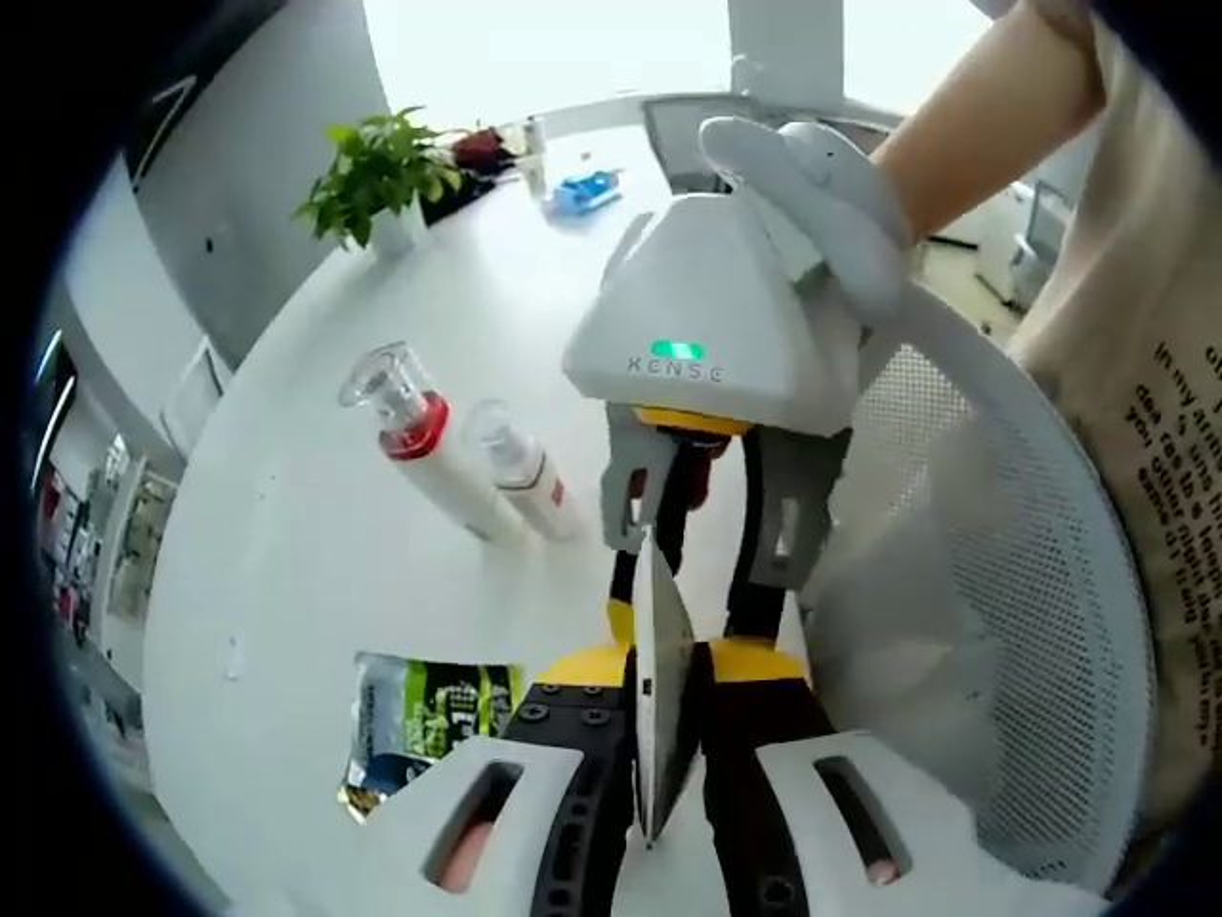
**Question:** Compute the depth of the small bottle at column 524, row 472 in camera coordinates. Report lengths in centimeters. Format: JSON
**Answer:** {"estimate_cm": 20.5}

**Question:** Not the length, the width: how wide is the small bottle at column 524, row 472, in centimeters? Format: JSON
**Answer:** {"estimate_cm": 3.1}

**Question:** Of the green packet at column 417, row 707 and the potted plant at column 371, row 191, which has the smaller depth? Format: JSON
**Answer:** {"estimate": "green packet"}

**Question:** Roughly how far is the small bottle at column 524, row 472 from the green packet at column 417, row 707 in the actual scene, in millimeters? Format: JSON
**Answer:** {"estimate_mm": 194}

